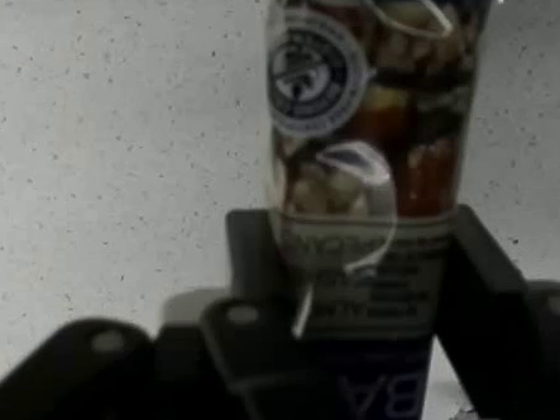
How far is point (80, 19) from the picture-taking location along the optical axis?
0.438 meters

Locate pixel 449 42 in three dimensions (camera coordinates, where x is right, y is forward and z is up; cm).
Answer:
(2.3, 13.2, 2.4)

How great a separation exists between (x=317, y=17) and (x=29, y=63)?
0.348 m

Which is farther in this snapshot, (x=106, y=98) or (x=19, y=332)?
(x=19, y=332)

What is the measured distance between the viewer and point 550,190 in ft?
1.667

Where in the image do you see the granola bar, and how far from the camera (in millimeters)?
(377, 65), 132 millimeters

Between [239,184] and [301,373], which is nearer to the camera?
[301,373]

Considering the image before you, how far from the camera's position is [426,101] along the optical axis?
135mm

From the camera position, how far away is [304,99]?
0.136 m

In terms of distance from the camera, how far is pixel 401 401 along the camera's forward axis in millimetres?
161

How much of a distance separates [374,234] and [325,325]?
0.018m

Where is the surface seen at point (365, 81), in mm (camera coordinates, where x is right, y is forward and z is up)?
(12, 133, 18)

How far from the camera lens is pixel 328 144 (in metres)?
0.138

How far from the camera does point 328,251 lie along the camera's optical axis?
0.147 metres

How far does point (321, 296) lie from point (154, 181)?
0.349 metres

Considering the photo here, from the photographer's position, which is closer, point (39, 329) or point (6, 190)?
point (6, 190)

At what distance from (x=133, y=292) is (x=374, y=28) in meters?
0.418

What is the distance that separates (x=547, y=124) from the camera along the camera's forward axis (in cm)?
48.7
